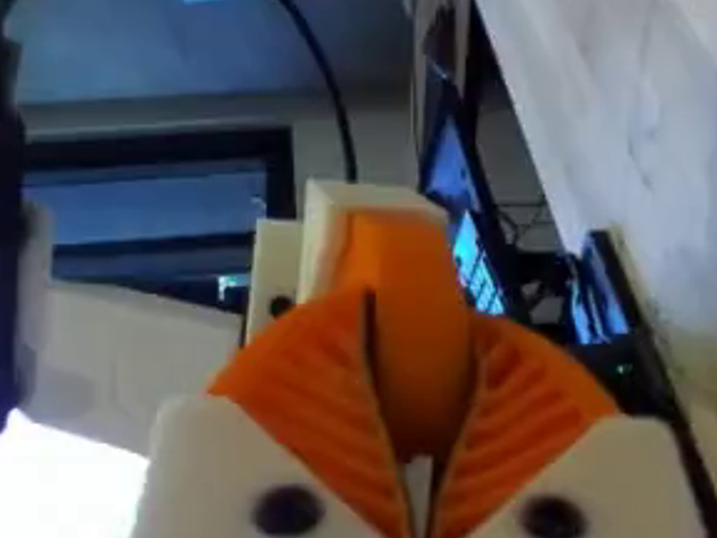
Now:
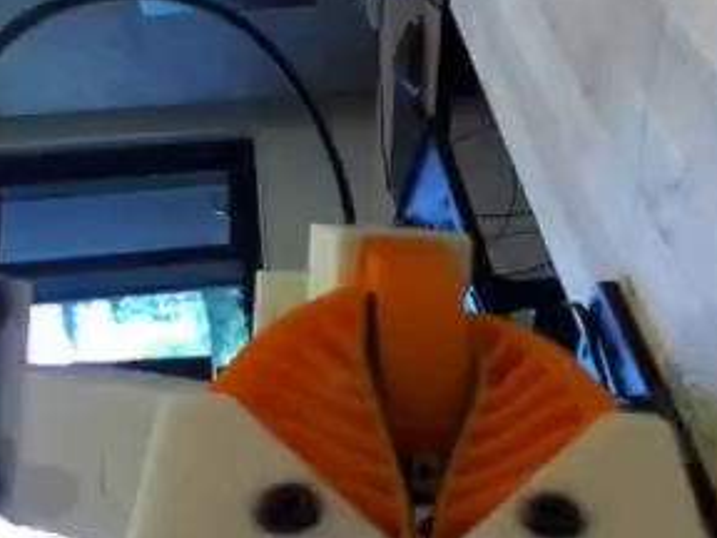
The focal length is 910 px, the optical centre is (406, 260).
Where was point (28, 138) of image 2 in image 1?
[72, 124]
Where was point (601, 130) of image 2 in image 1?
[594, 87]
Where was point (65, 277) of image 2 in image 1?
[110, 261]
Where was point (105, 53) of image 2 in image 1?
[148, 42]
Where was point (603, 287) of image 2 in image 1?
[594, 237]
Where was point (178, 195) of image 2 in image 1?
[216, 182]
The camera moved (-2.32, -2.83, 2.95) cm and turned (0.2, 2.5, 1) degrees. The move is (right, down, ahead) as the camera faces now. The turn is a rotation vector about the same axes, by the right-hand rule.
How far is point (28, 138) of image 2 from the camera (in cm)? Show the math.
In image 1: (72, 124)
Lens distortion: small
With the camera's turn undone = (72, 124) rotated by (-0.2, -2.5, -1) degrees = (24, 131)
Disparity in y = 131 − 138 = -7 px, too small to triangulate
Estimated depth ≈ 353.0 cm
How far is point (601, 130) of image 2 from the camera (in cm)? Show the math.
In image 1: (594, 87)
Lens distortion: small
With the camera's turn undone = (594, 87) rotated by (-0.2, -2.5, -1) degrees = (550, 89)
Disparity in x = 550 − 601 = -51 px
Pixels from centre = 550 − 406 = 144 px
Depth = (focal length × move right − pixels from centre × move ahead) / disparity = (910 × (-2.32) − 144 × 2.95) / (-51) = (-2111.2 − 424.8) / (-51) = -2536 / (-51) = 49.7 cm
